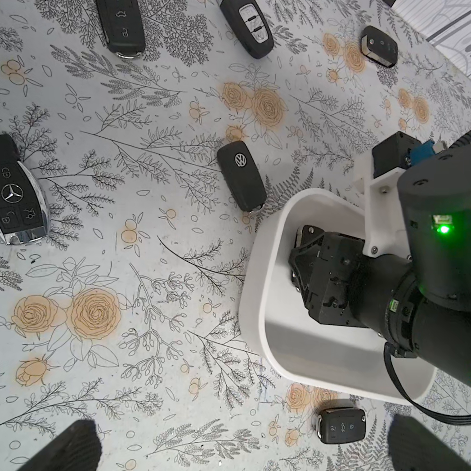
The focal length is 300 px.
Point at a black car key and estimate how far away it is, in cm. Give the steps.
Pixel: (118, 8)
Opposite edges: (101, 25), (140, 17)
Apparent size = √((140 - 101)² + (25 - 17)²) = 40 px
Real size ≈ 3.4 cm
Distance = focal length × real size / apparent size = 300 × 3.4 / 40 = 25.5 cm
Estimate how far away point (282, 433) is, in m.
0.32
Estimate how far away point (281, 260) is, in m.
0.33
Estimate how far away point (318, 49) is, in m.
0.38
